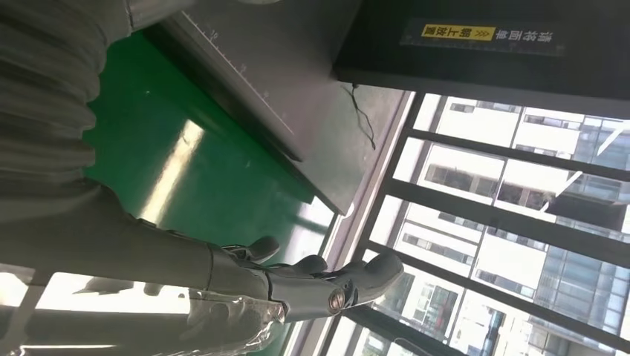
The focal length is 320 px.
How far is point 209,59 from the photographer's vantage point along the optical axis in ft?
1.00

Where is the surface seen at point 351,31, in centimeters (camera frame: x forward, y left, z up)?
(51.9, -6.0, 24.6)

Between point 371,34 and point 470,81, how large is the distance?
0.18m

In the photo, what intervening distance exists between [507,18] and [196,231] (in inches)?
20.08

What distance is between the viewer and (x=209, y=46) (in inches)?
11.77

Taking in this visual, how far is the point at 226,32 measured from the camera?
31.1 cm

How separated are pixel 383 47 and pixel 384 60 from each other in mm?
24

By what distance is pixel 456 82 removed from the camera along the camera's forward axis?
42.4cm

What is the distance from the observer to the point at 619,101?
0.34m

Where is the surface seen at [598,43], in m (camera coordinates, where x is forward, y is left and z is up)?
(0.365, -0.327, 0.160)

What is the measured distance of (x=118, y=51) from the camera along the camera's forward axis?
0.955 ft

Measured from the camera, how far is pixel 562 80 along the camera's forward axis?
0.37m

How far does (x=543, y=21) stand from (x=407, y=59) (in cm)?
16.9

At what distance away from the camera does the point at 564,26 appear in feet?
1.27

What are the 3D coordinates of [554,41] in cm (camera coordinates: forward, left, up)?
(38.8, -29.5, 17.3)

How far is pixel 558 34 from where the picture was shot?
38.8cm
